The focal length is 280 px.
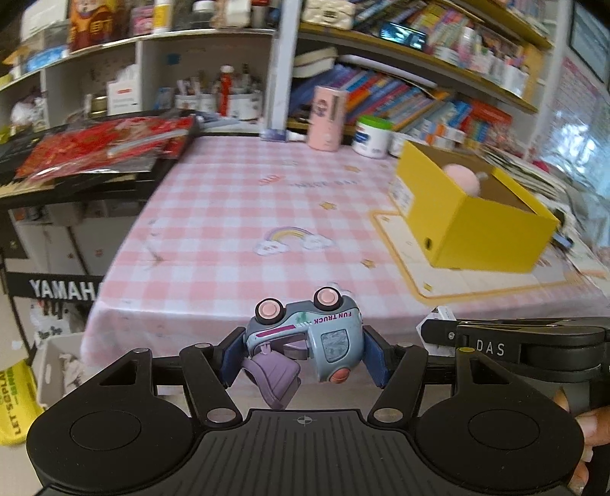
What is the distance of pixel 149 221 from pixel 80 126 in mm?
475

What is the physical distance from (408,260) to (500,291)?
162mm

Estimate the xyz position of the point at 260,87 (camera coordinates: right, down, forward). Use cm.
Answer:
(-15.4, -58.6, 81.4)

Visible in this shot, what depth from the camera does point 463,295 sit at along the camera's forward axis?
1.126ft

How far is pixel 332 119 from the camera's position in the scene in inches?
24.76

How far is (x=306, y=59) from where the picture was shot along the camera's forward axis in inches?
24.91

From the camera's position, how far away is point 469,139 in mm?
888

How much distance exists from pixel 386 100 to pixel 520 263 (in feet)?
2.084

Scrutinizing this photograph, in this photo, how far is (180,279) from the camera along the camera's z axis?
0.979 feet

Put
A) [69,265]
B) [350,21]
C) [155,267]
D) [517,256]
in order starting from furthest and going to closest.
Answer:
[69,265] > [350,21] > [517,256] > [155,267]

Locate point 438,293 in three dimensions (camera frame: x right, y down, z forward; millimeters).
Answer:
(171, 39, 340)

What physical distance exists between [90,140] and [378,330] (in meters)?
0.704

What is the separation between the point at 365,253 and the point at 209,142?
516 millimetres

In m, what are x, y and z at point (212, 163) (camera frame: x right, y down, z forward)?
(-0.195, -0.207, 0.545)

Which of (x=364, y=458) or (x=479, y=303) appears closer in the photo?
(x=364, y=458)

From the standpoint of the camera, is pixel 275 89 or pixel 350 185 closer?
pixel 350 185

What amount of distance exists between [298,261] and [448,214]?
206 mm

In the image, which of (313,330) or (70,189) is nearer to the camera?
(313,330)

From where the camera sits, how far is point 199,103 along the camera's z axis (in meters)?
0.767

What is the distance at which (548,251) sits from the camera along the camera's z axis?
504 mm

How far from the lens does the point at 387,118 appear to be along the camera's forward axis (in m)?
0.795

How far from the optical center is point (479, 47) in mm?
583

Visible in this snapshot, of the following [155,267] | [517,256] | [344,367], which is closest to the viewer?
[344,367]
